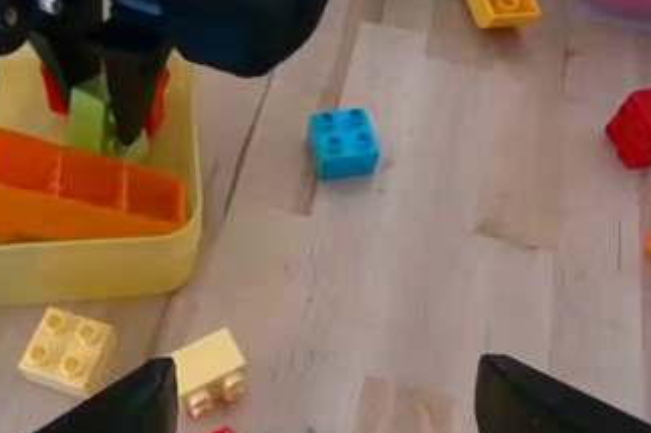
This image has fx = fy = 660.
Would a person carrying the small light-blue block seen at [341, 137] over to the pale yellow studded plastic block seen at [73, 343] have to move it toward the right or the left side of the photo?
left
Is the pale yellow studded plastic block seen at [73, 343] less than 6 cm in width?
yes
Across the image, toward the red block seen at [645, 129], which way does the pale yellow studded plastic block seen at [73, 343] need to go? Left or right?
right
